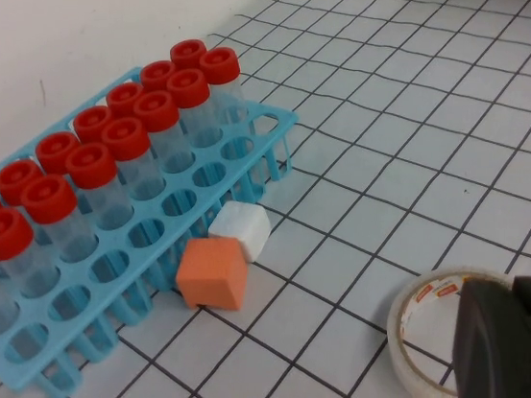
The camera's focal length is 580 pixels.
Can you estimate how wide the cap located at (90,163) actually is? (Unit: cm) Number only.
2.7

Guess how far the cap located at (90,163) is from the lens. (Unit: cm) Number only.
37.4

